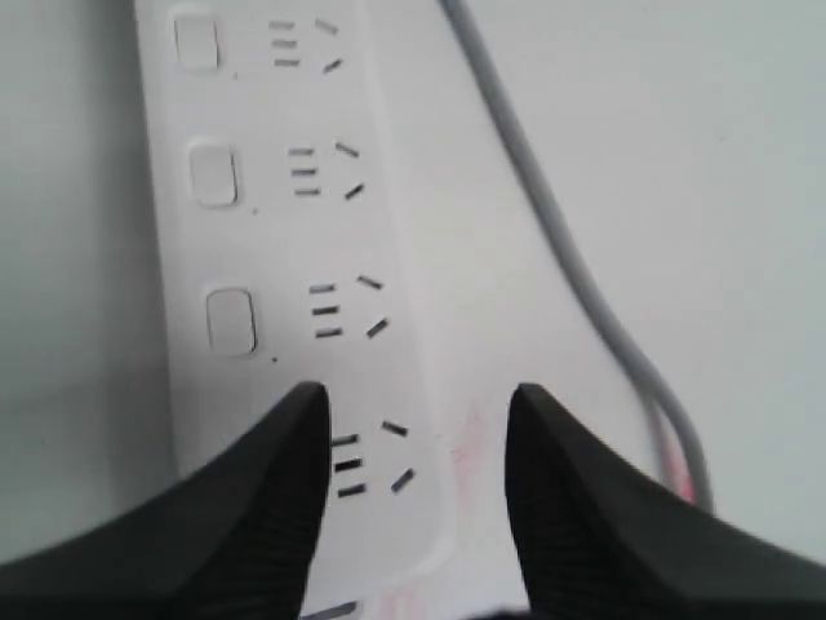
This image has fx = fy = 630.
Ignoring sideways offset, the power strip located at <298, 233> is ahead of the fingertips along the gripper's pointing direction by 0.08 metres.
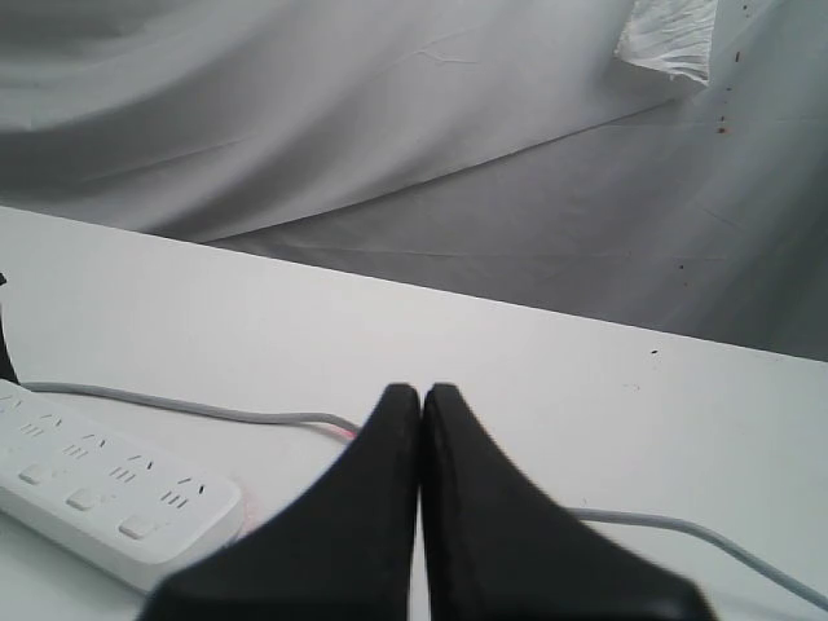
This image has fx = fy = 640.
Ignoring sideways offset, the strip is ahead of the fingertips along the gripper's pointing direction by 0.21 metres.
